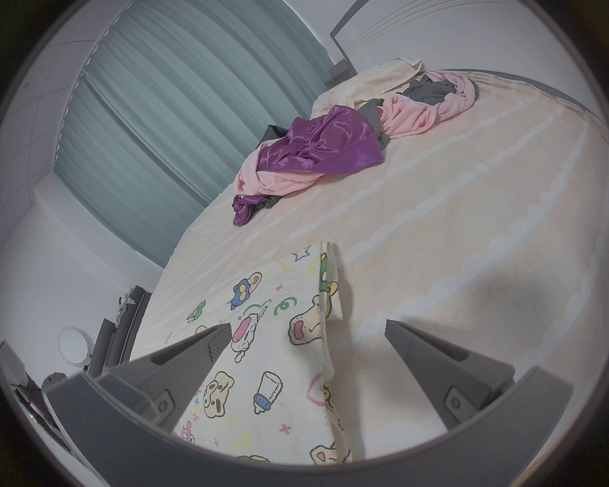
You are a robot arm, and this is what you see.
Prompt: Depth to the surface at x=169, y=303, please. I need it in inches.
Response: approx. 18.1 in

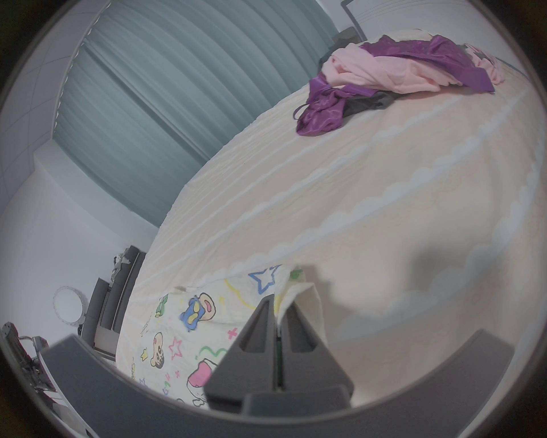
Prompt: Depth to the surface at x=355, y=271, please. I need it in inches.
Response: approx. 3.5 in

